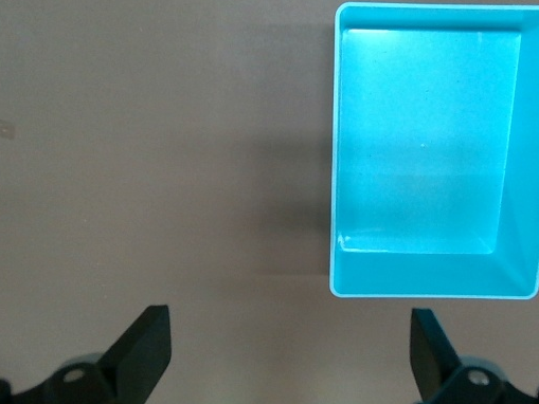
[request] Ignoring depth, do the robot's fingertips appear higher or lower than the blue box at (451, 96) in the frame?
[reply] Lower
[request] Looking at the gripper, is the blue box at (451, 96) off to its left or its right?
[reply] Right
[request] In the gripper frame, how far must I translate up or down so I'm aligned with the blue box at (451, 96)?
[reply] Up: 0.110 meters
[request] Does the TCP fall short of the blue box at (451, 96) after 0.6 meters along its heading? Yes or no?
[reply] No
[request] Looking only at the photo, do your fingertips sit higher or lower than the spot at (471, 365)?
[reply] Higher
